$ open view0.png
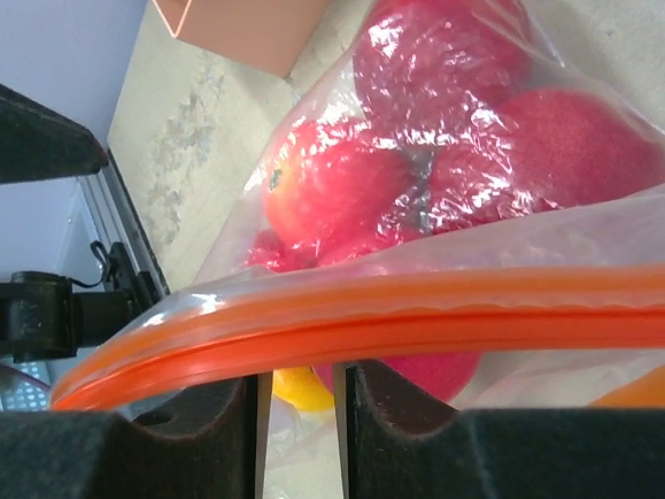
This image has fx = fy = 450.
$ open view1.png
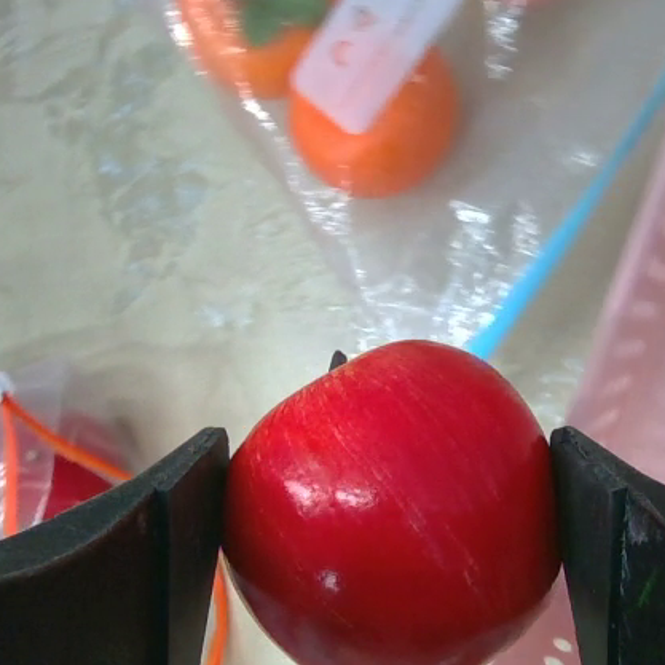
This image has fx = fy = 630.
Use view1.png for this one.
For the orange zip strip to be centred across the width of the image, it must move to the right.
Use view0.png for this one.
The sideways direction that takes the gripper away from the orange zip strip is left.
